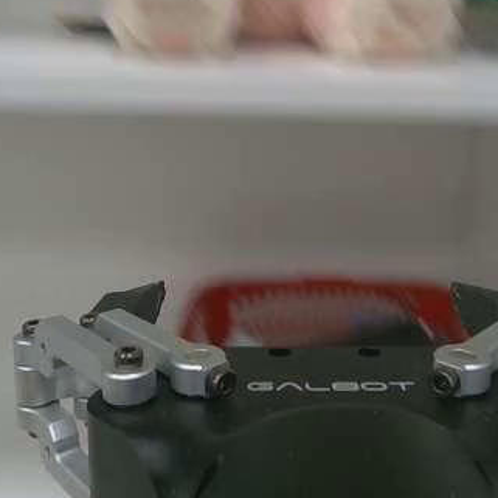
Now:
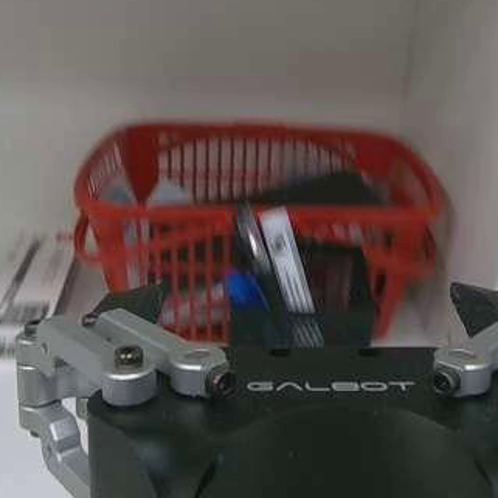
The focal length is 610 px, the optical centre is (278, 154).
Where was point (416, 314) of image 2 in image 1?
out of view
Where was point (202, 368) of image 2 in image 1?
on the gripper
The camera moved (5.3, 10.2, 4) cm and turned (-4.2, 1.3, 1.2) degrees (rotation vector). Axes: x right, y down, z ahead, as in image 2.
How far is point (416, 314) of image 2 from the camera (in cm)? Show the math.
Match in image 1: out of view, so can't triangulate
Depth ≈ 48.0 cm
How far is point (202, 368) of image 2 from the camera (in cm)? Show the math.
Match in image 1: it moves with the camera, so can't triangulate
Depth ≈ 12.1 cm
